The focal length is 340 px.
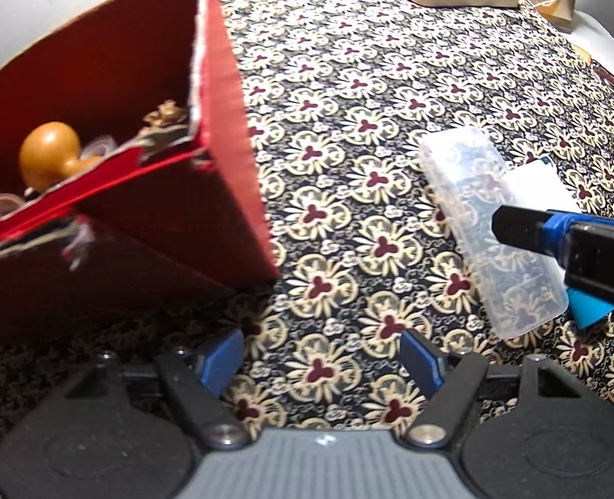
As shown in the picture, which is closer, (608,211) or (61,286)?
(61,286)

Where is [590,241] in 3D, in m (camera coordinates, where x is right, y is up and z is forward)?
(0.079, 0.002, 0.071)

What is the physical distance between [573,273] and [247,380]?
17.5cm

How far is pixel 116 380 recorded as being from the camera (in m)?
0.077

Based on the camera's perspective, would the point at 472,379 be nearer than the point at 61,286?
Yes

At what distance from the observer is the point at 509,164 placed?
0.226m

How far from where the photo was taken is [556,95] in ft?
0.818

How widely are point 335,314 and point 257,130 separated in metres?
0.157

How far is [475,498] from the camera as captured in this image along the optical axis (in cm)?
3.9

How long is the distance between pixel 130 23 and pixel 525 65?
1.214 feet

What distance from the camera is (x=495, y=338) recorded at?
0.183m

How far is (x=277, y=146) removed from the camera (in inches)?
9.92

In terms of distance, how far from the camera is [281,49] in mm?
299

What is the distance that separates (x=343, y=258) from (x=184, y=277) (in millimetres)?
96

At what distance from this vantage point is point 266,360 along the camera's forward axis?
0.195 m

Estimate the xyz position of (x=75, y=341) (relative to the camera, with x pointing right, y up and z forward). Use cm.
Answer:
(-17.7, -6.9, 21.0)

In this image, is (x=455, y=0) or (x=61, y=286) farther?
(x=455, y=0)

